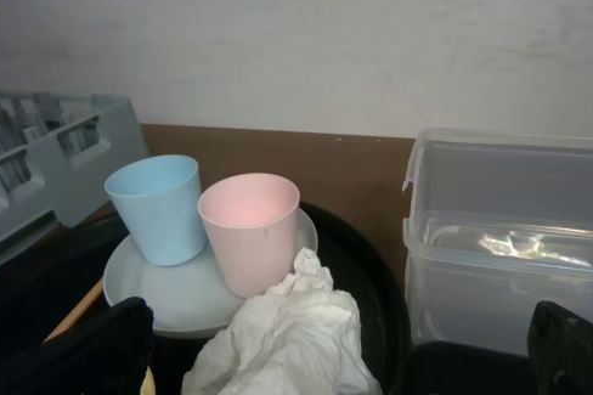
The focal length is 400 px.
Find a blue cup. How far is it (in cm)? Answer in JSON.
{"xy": [153, 176], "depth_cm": 36.7}
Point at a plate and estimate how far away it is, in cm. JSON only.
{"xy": [193, 304], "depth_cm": 32.6}
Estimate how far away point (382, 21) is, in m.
0.550
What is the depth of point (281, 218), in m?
0.282
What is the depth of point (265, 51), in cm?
60.8
